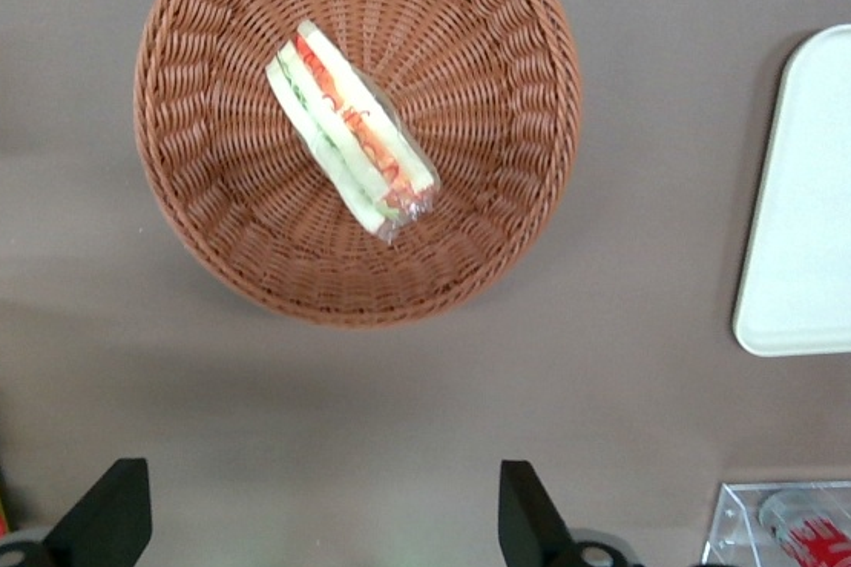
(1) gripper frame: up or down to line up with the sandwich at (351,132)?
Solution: Up.
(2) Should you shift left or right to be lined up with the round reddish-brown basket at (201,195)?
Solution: Left.
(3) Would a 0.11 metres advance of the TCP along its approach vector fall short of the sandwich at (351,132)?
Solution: Yes.
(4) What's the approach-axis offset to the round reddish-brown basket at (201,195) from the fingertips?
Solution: ~11.0 inches.
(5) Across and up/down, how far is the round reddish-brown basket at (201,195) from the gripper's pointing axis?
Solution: Left 4.3 inches; up 2.6 inches.
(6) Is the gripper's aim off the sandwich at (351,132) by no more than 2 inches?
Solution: No.
